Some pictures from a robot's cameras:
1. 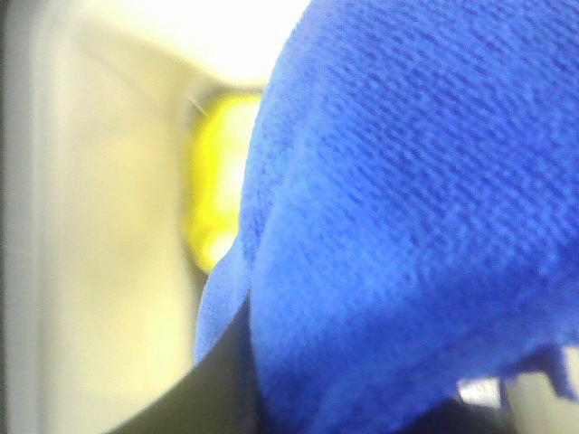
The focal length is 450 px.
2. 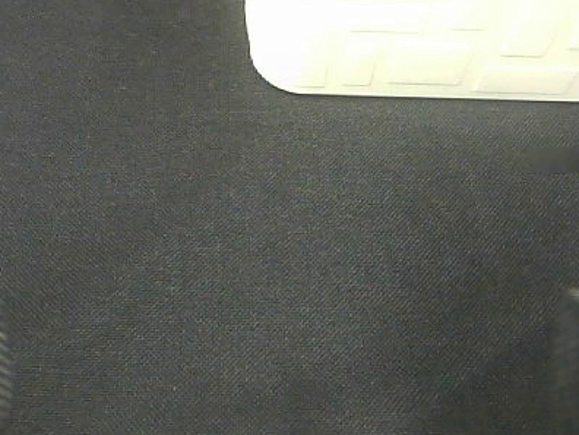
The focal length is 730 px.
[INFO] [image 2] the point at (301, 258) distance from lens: 37 cm.
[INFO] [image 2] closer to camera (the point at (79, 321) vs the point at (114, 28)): The point at (79, 321).
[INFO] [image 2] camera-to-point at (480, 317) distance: 35 cm.
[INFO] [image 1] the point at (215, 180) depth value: 36 cm.
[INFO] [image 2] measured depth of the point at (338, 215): 38 cm.
